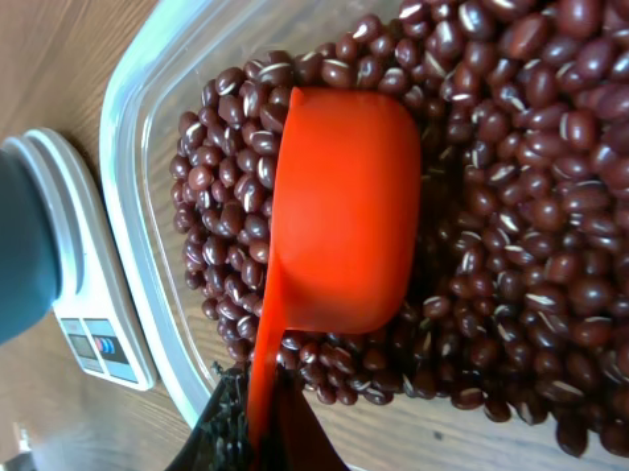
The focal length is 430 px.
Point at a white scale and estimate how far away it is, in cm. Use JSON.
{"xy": [94, 309], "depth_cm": 33.0}
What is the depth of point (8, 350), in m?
0.863
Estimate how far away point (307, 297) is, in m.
0.091
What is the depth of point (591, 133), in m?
0.076
